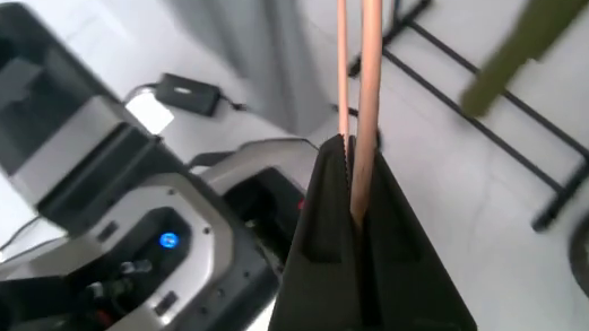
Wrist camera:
Does the point at (474, 255) lie farther from the camera than the point at (123, 88)? No.
what is distance of the point at (237, 121) to the camera
Answer in mm. 1196 mm.
What depth does the camera see the point at (386, 130) at (mm)? 1126 mm.
Tell me how far into the scene the point at (118, 5) sits, measured from the camera. Answer in mm. 1359 mm.
Tell me the distance from the viewpoint to the point at (390, 138). Answer in mm. 1119 mm.
How far is the point at (386, 130) from the point at (237, 121) (mm)? 476 mm.
Could you estimate how far the point at (0, 12) is from the camera (mm)? 467 mm.
How far is the point at (390, 138) located from the point at (474, 255) (mm)? 416 mm.
